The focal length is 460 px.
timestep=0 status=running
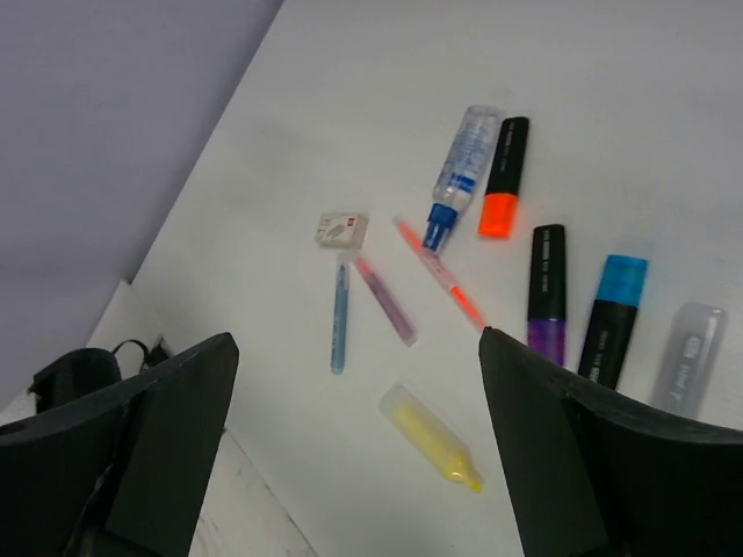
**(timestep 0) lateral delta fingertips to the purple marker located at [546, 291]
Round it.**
13 cm to the right

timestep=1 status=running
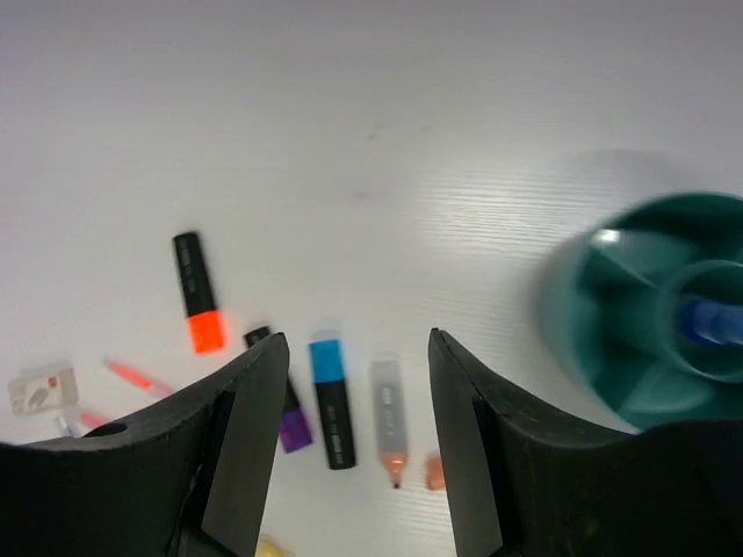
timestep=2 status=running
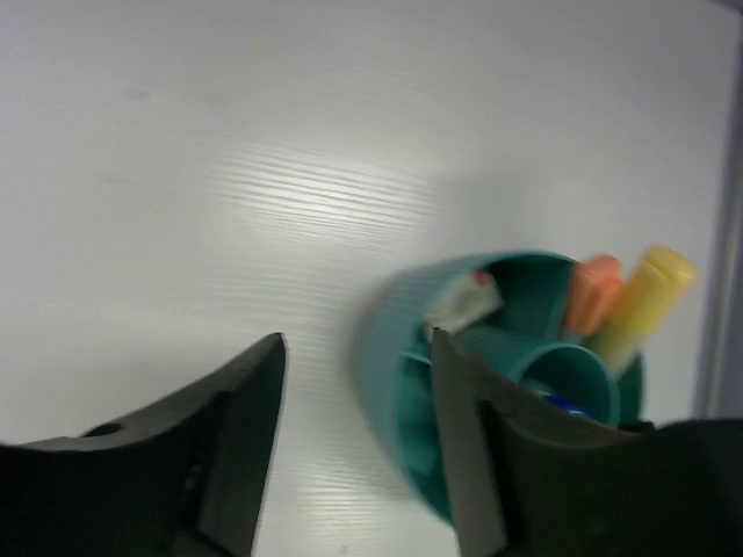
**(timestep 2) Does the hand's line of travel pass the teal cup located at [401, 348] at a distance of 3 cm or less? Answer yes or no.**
no

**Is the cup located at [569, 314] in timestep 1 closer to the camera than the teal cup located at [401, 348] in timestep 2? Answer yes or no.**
no

